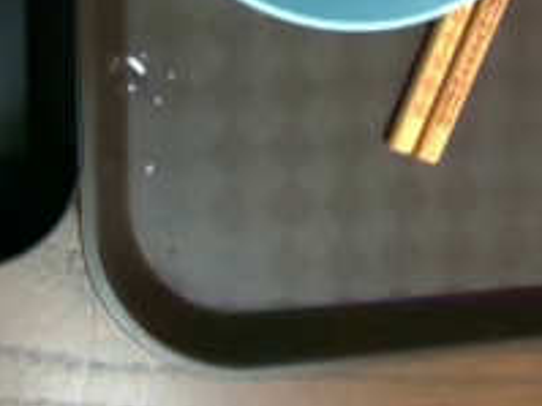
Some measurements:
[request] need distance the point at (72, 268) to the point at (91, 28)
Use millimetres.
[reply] 71 millimetres
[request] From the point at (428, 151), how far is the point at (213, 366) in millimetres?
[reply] 87 millimetres
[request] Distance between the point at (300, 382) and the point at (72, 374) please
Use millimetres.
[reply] 70 millimetres
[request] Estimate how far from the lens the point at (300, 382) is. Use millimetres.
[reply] 280 millimetres
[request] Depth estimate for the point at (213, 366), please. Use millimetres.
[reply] 253 millimetres
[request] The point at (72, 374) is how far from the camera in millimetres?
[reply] 257 millimetres
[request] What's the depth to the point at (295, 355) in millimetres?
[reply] 262 millimetres
